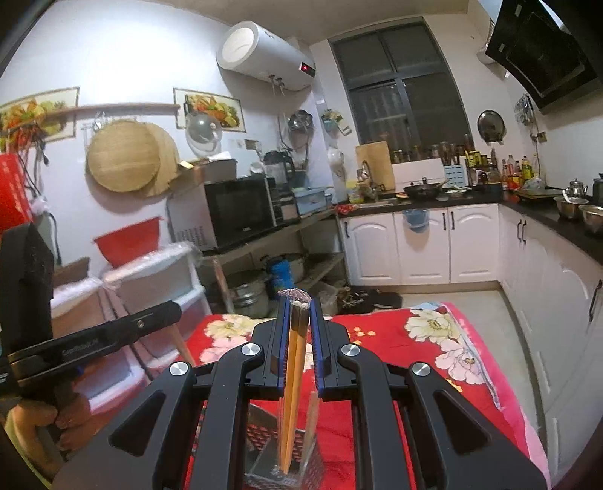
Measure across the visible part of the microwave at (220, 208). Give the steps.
Actual size: about 27.3 cm
Endpoints: (216, 182), (227, 250)
Size in the image = sqrt((227 - 216)^2 + (250 - 182)^2) = 69 px
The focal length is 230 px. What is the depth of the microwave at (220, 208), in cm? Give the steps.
Depth = focal length * actual size / size in the image = 230 * 27.3 / 69 = 91.0 cm
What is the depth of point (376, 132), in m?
2.064
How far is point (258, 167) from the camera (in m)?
1.530
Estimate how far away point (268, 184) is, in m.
1.132
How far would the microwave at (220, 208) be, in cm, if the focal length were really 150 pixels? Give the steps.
Depth = focal length * actual size / size in the image = 150 * 27.3 / 69 = 59.3 cm
